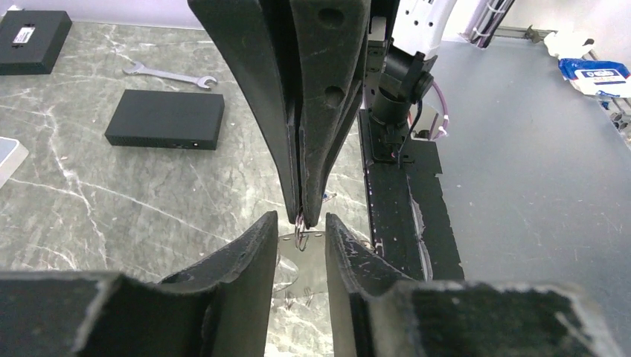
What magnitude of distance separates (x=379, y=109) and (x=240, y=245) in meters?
0.458

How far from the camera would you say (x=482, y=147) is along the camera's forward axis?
55.2 centimetres

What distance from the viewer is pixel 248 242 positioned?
105 mm

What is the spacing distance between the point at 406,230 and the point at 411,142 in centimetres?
16.3

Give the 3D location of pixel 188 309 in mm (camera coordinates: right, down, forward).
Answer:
(-17, 18, 44)

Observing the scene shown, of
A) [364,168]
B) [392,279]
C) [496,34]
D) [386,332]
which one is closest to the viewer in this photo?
[386,332]

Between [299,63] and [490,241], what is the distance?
441 mm

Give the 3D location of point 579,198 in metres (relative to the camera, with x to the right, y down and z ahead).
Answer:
(0.426, 0.030, 0.511)

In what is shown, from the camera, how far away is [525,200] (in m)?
0.500

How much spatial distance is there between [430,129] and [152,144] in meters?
0.456

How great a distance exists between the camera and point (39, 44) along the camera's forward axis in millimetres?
563

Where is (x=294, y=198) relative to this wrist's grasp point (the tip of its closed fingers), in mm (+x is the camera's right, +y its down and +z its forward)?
(-4, -9, 8)

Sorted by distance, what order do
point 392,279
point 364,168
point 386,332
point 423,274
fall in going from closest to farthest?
point 386,332 → point 392,279 → point 423,274 → point 364,168

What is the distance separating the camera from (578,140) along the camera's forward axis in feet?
1.917

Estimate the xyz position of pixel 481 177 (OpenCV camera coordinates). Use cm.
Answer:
(26.8, -0.5, 51.5)

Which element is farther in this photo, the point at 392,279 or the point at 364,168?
the point at 364,168

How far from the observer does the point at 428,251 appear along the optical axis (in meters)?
0.437

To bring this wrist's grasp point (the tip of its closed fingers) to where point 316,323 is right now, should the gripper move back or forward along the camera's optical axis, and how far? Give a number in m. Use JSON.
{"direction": "forward", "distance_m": 0.230}

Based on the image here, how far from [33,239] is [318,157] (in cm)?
45.2

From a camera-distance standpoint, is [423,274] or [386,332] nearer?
[386,332]

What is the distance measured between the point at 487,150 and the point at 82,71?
72.8 centimetres

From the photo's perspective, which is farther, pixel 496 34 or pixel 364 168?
pixel 496 34

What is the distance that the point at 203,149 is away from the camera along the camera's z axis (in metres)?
0.499

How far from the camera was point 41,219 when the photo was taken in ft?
1.366

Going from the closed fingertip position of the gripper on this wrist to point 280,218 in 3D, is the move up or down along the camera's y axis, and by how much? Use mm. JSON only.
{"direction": "down", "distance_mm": 35}

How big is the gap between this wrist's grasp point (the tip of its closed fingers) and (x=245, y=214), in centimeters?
31.2

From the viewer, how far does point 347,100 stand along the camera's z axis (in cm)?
13.2
